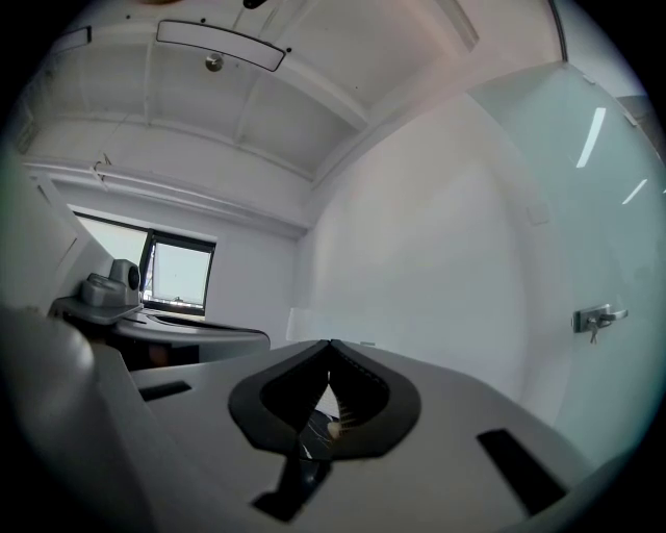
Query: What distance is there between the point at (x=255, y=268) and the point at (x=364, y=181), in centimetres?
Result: Approximately 157 cm
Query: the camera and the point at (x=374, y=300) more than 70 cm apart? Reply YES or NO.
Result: YES
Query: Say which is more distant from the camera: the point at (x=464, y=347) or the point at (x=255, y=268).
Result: The point at (x=255, y=268)
